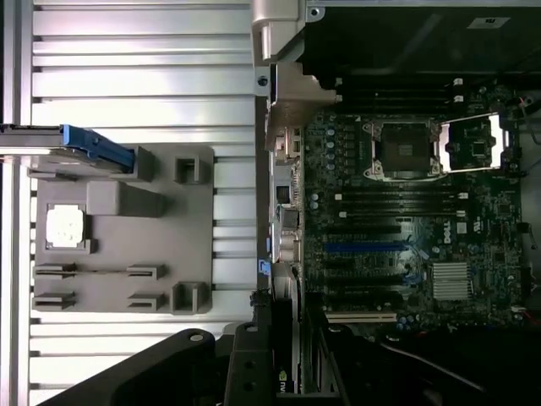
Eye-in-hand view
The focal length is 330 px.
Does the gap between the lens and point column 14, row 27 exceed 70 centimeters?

no

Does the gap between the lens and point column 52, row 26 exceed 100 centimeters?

no

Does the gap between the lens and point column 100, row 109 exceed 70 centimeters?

no

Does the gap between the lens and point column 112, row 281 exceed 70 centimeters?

no

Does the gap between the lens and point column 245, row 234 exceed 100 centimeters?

no

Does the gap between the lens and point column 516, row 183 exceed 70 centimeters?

no

